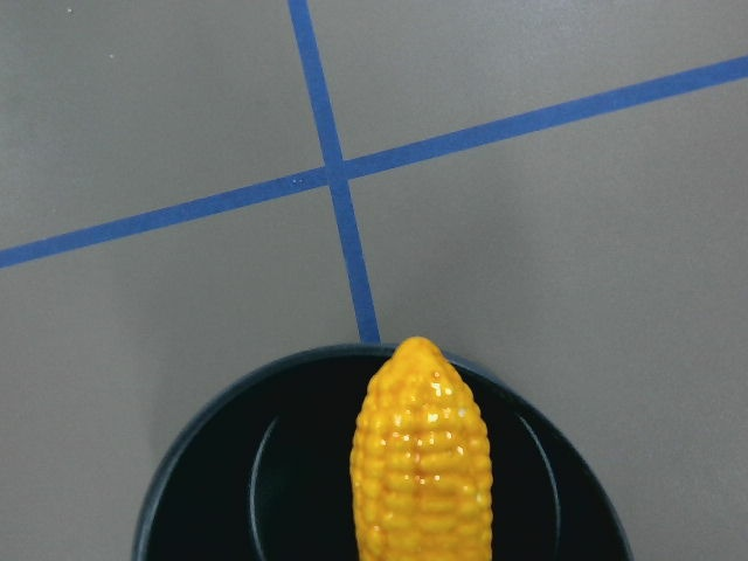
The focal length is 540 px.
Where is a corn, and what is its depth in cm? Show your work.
Location: (421, 462)
Opposite edges: (352, 448), (490, 448)
Apparent size = 490 - 352 = 138 px
Real size ≈ 3.8 cm
Depth = focal length * real size / apparent size = 540 * 3.8 / 138 = 14.9 cm
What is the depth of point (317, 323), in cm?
27.6
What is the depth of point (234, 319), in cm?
28.4
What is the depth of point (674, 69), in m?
0.25
